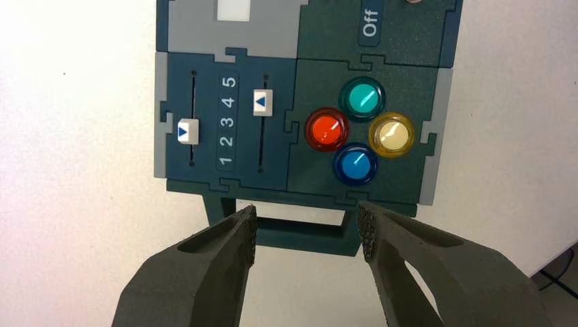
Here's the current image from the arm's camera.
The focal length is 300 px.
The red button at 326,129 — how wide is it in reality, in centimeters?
3.1
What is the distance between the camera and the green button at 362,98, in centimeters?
20.2
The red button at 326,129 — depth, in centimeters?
20.8
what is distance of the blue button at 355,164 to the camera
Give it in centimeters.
20.9
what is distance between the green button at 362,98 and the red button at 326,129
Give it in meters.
0.032
